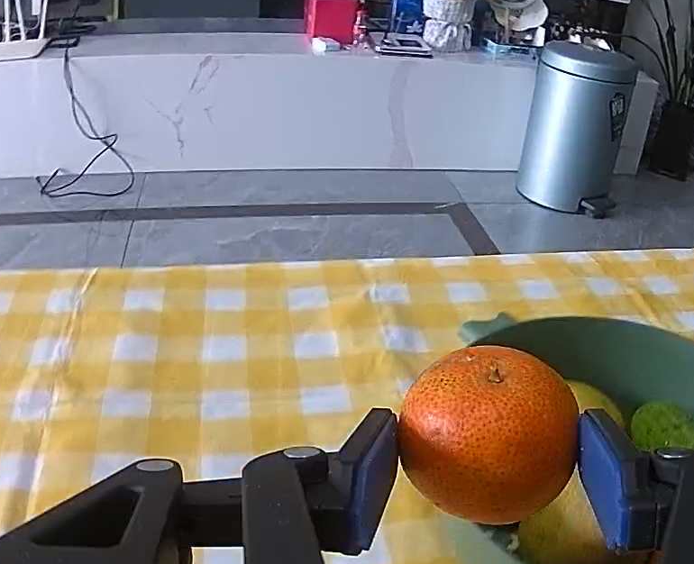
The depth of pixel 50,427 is 37.6 centimetres.
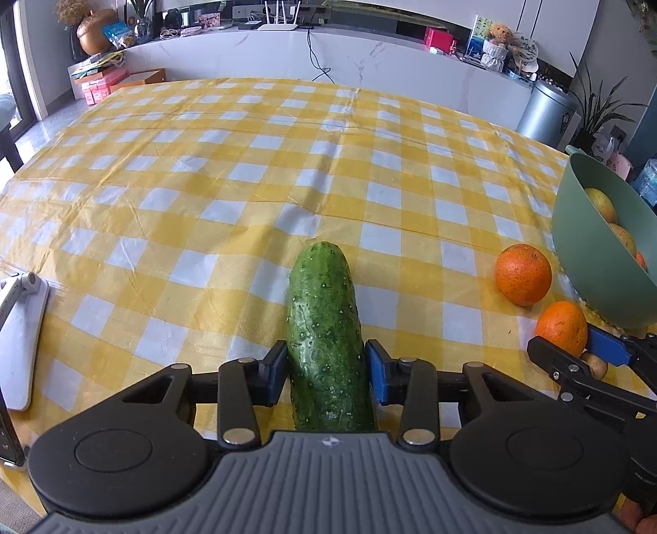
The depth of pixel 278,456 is 5.4 centimetres.
